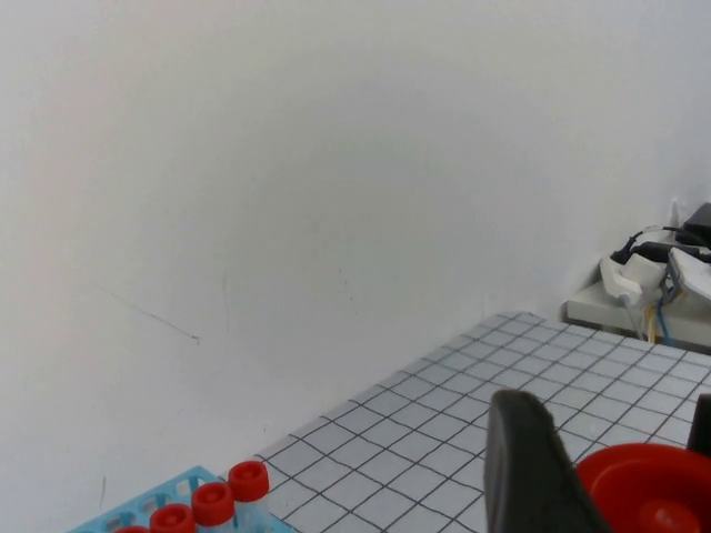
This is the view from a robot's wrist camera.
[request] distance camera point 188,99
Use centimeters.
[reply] Close to 56.3 centimeters.
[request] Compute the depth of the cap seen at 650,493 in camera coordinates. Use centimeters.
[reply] I'd say 11.2 centimeters.
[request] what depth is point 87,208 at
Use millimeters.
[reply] That's 519 millimeters.
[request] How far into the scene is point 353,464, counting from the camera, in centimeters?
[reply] Somewhere near 67.3 centimeters.
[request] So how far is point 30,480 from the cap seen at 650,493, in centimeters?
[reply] Approximately 52.7 centimeters.
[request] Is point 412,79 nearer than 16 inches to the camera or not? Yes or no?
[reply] no
